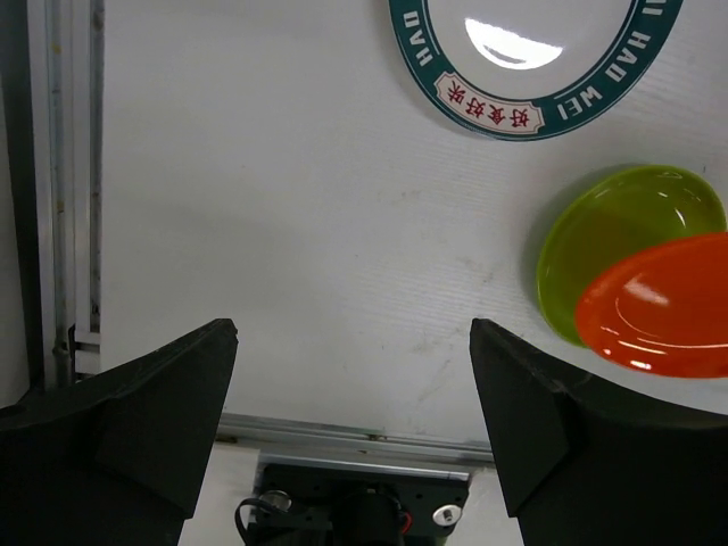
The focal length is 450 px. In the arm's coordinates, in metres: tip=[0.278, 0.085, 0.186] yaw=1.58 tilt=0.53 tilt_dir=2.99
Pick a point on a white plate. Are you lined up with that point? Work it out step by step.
White plate: at (514, 68)
Where the gripper would land: (334, 212)
Error right in the image ≈ 0.117 m
Error up in the image ≈ 0.092 m
Image right, in the arm's axes = (cos(yaw), sin(yaw)) = (cos(1.58), sin(1.58)) = (-0.009, 1.000)
Image up, in the arm's axes = (-sin(yaw), cos(yaw)) = (-1.000, -0.009)
Move = error right × image right + error up × image up = 0.117 × (-0.009, 1.000) + 0.092 × (-1.000, -0.009) = (-0.093, 0.116) m
Goal = tip + move = (0.278, 0.085) + (-0.093, 0.116) = (0.185, 0.201) m
Length of the move = √((-0.093)² + 0.116²) = 0.149 m
Lined up (within 0.02 m)? 0.149 ≥ 0.02, so no
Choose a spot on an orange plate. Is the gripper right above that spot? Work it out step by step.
Orange plate: at (653, 313)
Where the gripper would land: (334, 212)
Error right in the image ≈ 0.233 m
Error up in the image ≈ -0.075 m
Image right, in the arm's axes = (cos(yaw), sin(yaw)) = (cos(1.58), sin(1.58)) = (-0.009, 1.000)
Image up, in the arm's axes = (-sin(yaw), cos(yaw)) = (-1.000, -0.009)
Move = error right × image right + error up × image up = 0.233 × (-0.009, 1.000) + (-0.075) × (-1.000, -0.009) = (0.073, 0.234) m
Goal = tip + move = (0.278, 0.085) + (0.073, 0.234) = (0.351, 0.319) m
Length of the move = √(0.073² + 0.234²) = 0.245 m
Lined up (within 0.02 m)? 0.245 ≥ 0.02, so no
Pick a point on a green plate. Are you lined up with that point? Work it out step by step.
Green plate: at (643, 207)
Where the gripper would land: (334, 212)
Error right in the image ≈ 0.224 m
Error up in the image ≈ 0.000 m
Image right, in the arm's axes = (cos(yaw), sin(yaw)) = (cos(1.58), sin(1.58)) = (-0.009, 1.000)
Image up, in the arm's axes = (-sin(yaw), cos(yaw)) = (-1.000, -0.009)
Move = error right × image right + error up × image up = 0.224 × (-0.009, 1.000) + 0.000 × (-1.000, -0.009) = (-0.002, 0.224) m
Goal = tip + move = (0.278, 0.085) + (-0.002, 0.224) = (0.276, 0.309) m
Length of the move = √((-0.002)² + 0.224²) = 0.224 m
Lined up (within 0.02 m)? 0.224 ≥ 0.02, so no
